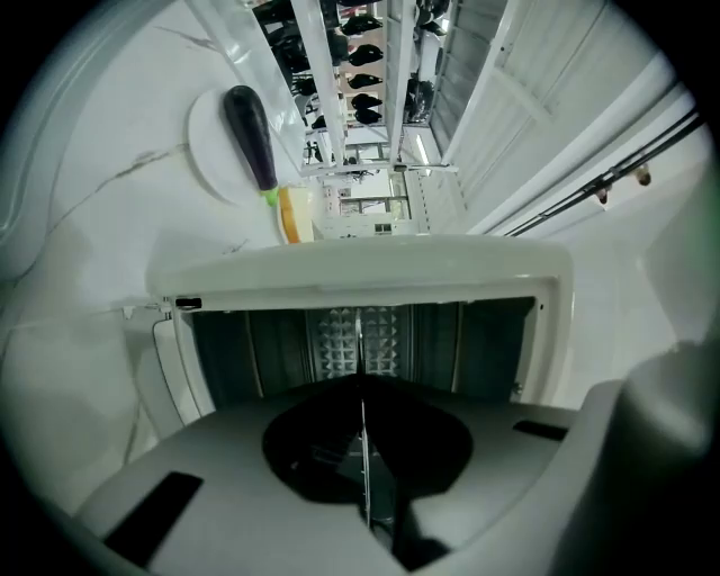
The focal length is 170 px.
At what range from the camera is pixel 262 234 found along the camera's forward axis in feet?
0.787

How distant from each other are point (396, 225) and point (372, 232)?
729mm

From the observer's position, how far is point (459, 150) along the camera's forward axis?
2.275 metres

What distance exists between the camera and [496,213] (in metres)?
1.628

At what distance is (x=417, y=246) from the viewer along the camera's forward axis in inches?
2.57

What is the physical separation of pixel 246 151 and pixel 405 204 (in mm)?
5268

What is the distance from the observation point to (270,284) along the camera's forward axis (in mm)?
69

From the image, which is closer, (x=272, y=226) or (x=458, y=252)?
(x=458, y=252)

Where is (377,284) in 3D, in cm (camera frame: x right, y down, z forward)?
(0.8, -0.4, 6.9)

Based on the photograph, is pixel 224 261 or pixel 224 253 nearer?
pixel 224 261

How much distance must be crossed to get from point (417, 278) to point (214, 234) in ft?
0.672

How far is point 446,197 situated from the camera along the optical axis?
10.069 ft

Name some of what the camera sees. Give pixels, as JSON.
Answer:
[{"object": "table", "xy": [101, 248]}]

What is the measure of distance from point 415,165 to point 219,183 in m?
1.570

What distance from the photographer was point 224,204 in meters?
0.156

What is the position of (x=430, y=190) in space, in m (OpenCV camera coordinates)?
(1.855, -2.627, 3.799)

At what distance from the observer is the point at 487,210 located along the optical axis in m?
1.730
